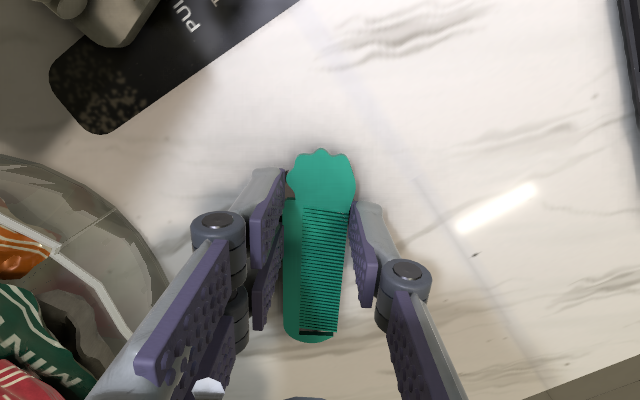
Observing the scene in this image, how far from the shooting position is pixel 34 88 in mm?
135

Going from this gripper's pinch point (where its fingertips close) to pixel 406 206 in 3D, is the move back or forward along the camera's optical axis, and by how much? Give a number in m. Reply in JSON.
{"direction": "forward", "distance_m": 0.020}

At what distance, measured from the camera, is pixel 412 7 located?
120mm

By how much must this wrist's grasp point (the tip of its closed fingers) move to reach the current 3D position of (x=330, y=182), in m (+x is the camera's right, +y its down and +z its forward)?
(0.006, -0.022, 0.007)

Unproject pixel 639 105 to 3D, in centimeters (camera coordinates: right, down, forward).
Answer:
(12.3, -3.6, 12.6)

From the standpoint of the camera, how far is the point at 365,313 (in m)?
0.18

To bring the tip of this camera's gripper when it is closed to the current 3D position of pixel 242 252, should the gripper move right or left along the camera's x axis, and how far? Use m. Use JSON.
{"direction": "left", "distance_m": 0.020}

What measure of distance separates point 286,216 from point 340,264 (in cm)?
3.6

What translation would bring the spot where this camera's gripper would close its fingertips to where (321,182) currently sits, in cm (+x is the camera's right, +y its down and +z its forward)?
(0.2, -2.2, 0.7)

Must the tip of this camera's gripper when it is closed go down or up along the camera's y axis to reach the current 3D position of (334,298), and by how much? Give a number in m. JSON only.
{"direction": "down", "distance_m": 0.035}

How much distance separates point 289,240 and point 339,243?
2.3cm

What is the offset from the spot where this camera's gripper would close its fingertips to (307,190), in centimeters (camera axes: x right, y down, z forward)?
(-0.4, -1.9, 0.9)

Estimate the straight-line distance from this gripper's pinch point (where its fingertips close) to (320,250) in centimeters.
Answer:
2.5

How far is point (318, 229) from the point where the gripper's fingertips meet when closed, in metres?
0.02

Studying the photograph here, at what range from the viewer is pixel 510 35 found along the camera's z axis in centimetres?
12.3

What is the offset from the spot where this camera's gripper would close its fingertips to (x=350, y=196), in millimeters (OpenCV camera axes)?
(15, -16, 10)

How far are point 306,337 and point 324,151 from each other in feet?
0.34

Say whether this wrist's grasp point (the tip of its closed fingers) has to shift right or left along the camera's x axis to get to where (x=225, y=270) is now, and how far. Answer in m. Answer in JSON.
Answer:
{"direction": "left", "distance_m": 0.022}

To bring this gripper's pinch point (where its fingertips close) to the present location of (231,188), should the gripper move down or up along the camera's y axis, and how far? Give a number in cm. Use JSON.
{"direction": "up", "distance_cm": 2.0}

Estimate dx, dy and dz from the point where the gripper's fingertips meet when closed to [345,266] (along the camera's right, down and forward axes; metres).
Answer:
(0.015, 0.019, 0.035)
